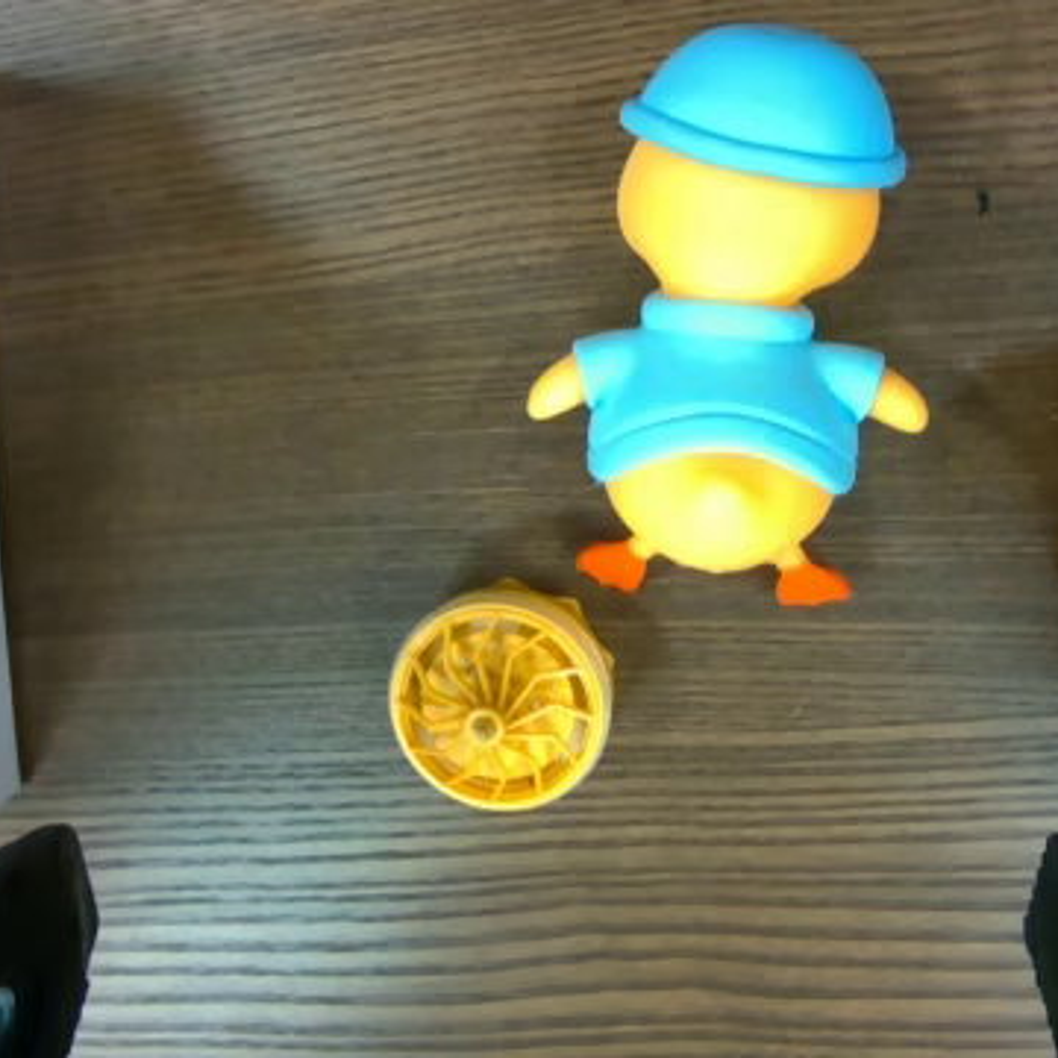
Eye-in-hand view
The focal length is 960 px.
camera frame is x forward, y right, z down. where is the yellow toy wheel, in centimetres?
21.7, -1.4, 4.0
